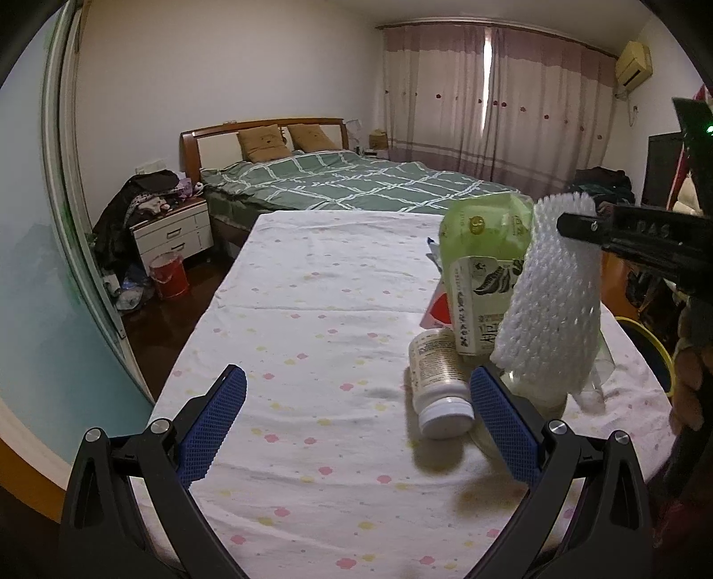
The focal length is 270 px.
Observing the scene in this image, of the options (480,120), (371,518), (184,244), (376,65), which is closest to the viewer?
(371,518)

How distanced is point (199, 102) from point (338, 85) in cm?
171.3

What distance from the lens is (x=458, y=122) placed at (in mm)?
2612

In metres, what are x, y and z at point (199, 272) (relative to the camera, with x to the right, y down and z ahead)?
(-1.149, -0.160, 1.824)

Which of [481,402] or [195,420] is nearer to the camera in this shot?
[195,420]

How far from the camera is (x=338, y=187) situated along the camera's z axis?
5.172 feet

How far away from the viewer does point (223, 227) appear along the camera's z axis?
173.3 centimetres

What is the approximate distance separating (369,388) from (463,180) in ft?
7.330

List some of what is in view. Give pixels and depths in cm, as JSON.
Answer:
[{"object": "nightstand", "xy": [171, 230], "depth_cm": 154.6}, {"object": "white bottle", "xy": [438, 388], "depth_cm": 18.6}, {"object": "sleeve", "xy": [551, 306], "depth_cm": 11.4}, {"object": "green plastic bag", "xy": [486, 222], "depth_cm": 20.8}, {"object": "table", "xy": [304, 312], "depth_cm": 31.8}, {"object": "green-and-white carton", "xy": [478, 306], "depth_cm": 19.1}]

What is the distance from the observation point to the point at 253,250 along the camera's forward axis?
45.1 centimetres

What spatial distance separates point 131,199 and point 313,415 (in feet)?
6.427

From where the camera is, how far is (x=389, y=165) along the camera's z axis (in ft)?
7.647

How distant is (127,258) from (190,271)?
54.1 centimetres

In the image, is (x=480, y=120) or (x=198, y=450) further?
(x=480, y=120)

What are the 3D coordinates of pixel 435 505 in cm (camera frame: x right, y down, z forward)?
(5.7, 14.8, 14.4)

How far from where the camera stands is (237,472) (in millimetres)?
159

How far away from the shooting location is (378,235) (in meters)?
0.505

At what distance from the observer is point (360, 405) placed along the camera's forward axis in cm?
21.9
